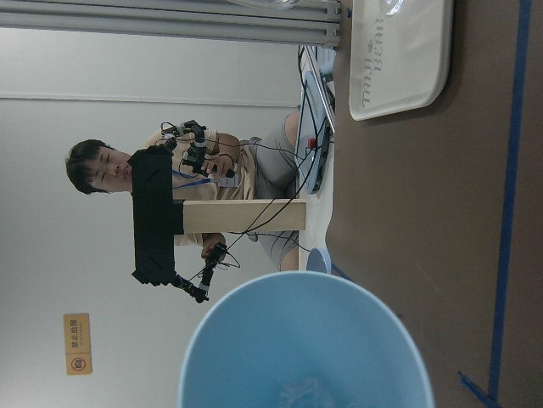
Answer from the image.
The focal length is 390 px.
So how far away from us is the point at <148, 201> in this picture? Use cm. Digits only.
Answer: 118.5
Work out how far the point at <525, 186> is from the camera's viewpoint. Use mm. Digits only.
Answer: 268
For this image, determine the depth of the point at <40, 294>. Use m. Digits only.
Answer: 2.317
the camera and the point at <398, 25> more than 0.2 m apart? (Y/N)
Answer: Y.
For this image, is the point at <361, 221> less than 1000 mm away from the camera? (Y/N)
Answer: Y.
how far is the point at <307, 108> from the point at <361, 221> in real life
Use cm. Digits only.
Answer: 63.9
